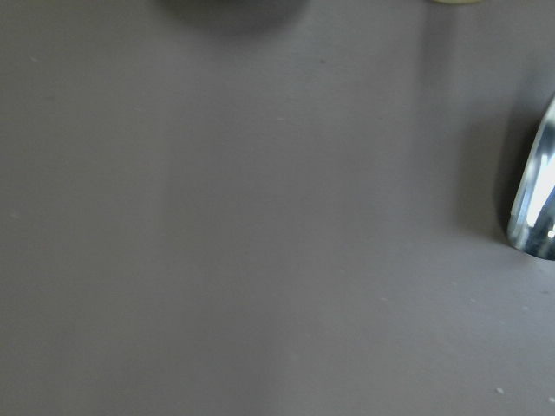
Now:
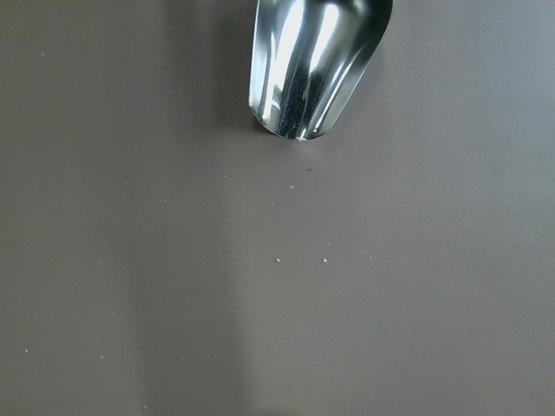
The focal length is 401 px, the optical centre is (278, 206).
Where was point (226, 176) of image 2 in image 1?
[455, 283]
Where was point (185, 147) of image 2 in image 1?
[414, 243]
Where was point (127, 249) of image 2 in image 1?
[330, 346]
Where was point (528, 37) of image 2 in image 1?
out of view
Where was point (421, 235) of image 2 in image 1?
out of view
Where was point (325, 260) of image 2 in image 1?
[551, 399]
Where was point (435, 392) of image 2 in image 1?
out of view
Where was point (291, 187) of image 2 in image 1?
[524, 308]
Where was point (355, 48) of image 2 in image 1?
out of view
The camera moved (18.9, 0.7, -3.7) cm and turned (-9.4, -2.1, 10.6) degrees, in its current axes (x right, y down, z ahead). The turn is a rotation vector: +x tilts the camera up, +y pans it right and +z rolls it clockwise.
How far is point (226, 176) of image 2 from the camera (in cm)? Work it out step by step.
In image 1: (455, 283)
Lens distortion: small
With the camera's turn undone = (455, 283) rotated by (9.4, 2.1, -10.6) degrees = (476, 182)
Disparity in x = 476 − 226 = 250 px
Pixels from centre = 476 − 278 = 198 px
Depth = (focal length × move right − pixels from centre × move ahead) ÷ disparity = (401 × 18.9 − 198 × (-3.7)) ÷ 250 = (7578.9 − (-732.6)) ÷ 250 = 8311.5 ÷ 250 = 33.2 cm
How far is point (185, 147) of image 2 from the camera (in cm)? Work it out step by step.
In image 1: (414, 243)
Lens distortion: small
With the camera's turn undone = (414, 243) rotated by (9.4, 2.1, -10.6) degrees = (430, 150)
Disparity in x = 430 − 185 = 245 px
Pixels from centre = 430 − 278 = 152 px
Depth = (focal length × move right − pixels from centre × move ahead) ÷ disparity = (401 × 18.9 − 152 × (-3.7)) ÷ 245 = (7578.9 − (-562.4)) ÷ 245 = 8141.3 ÷ 245 = 33.2 cm
